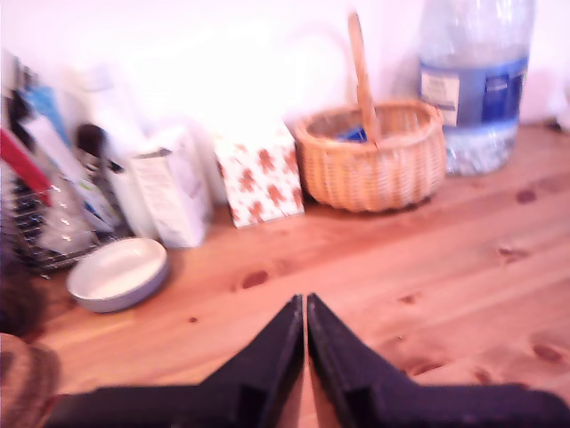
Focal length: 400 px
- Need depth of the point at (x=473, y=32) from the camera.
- It's 0.540 meters away.
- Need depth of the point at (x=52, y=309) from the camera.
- It's 0.530 meters away.
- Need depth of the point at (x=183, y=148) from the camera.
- It's 0.558 meters away.
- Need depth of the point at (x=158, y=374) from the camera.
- It's 0.419 meters away.
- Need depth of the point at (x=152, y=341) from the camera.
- It's 0.457 meters away.
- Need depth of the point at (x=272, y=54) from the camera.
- It's 0.596 meters away.
